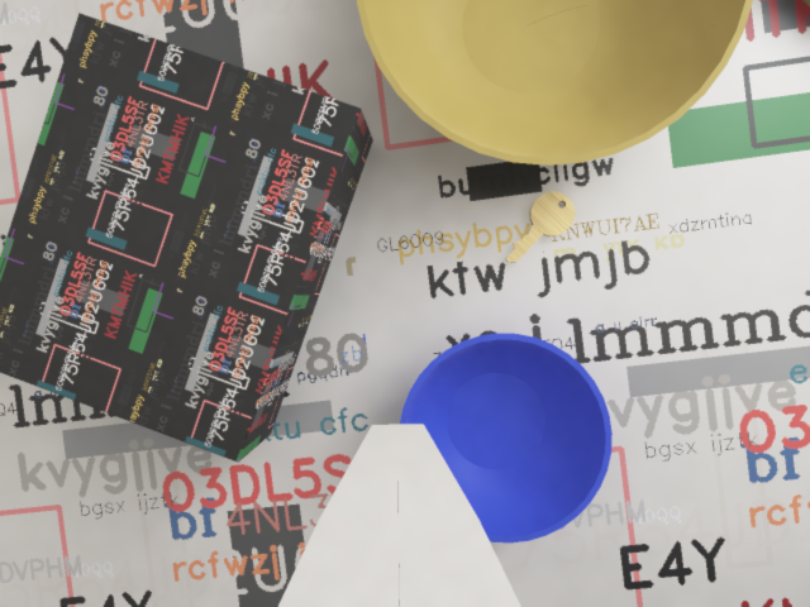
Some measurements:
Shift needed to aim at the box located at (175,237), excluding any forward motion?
10.1cm left and 3.7cm up to line up with the box located at (175,237).
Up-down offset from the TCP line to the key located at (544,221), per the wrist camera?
Jog 4.0cm up.
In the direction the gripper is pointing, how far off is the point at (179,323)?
Estimated 10.2cm.
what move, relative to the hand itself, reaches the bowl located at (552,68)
You'd move 8.2cm right, 11.7cm up and 16.4cm forward.
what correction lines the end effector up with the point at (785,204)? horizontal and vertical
About 20.2cm right and 4.9cm up.
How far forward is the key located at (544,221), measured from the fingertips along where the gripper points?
Close to 14.6cm.
